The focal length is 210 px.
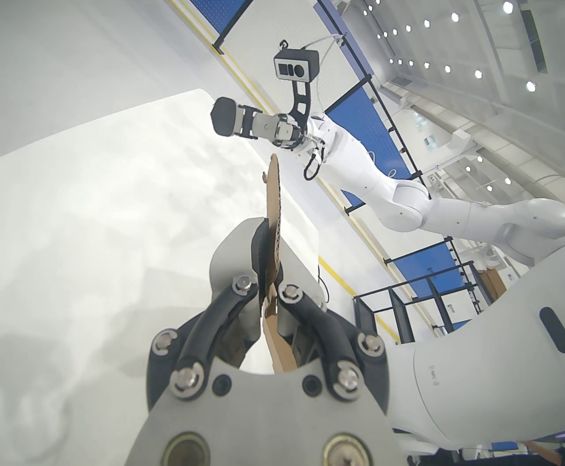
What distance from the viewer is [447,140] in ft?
15.221

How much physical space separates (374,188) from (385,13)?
6.849 meters

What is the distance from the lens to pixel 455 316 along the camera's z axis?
3.390 metres

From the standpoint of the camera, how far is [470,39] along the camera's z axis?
10.849 feet

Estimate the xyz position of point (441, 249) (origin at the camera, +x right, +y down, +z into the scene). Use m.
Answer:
(2.725, 0.196, 3.245)

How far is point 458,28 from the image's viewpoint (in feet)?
10.985

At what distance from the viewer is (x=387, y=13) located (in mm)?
4390

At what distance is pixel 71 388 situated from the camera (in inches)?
6.70

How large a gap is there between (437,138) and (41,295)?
6.582 m

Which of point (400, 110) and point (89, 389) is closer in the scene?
point (89, 389)

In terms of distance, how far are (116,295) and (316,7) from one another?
3083 millimetres

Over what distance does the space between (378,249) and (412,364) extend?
11.971ft

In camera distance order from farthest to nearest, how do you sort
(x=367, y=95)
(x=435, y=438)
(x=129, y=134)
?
(x=367, y=95), (x=435, y=438), (x=129, y=134)

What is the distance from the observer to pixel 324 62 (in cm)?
231.3

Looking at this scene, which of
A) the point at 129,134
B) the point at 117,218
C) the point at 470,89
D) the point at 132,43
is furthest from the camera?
the point at 470,89

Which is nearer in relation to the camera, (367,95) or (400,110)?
(367,95)

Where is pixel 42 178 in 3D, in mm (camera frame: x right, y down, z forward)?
(-253, -65, 216)

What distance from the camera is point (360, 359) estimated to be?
67mm

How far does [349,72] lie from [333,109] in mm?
402

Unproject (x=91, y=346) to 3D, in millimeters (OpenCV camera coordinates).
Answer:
(-176, 108, 196)

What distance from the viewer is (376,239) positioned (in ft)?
12.024

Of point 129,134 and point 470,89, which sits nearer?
point 129,134

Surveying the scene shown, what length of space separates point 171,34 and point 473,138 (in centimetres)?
582.7
